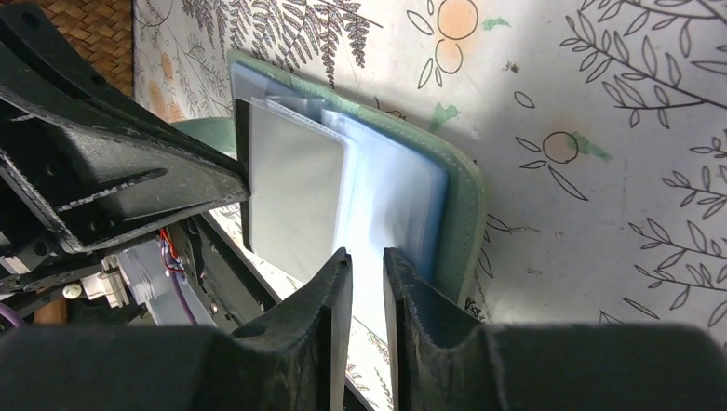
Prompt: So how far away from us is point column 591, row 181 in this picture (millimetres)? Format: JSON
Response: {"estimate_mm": 92}

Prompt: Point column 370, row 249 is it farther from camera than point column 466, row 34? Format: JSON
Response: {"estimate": true}

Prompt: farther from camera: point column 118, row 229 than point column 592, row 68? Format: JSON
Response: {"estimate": true}

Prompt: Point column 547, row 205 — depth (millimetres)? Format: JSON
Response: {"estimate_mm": 103}

